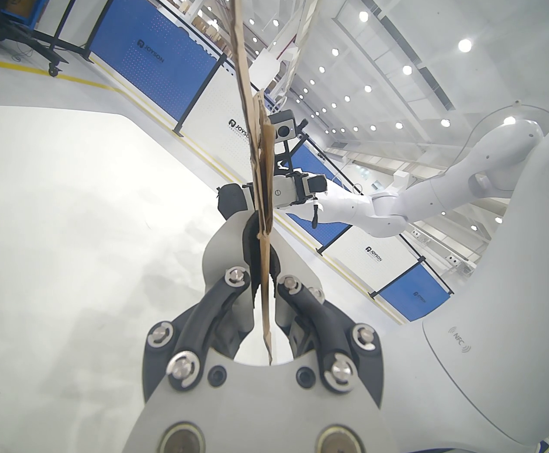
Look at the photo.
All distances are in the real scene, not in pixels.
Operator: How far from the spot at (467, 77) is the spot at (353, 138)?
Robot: 335.2 cm
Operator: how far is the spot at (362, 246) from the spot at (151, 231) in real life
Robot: 351.1 cm
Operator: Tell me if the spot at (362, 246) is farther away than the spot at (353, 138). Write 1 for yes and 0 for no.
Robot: 0
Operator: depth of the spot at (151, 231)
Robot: 33.3 cm
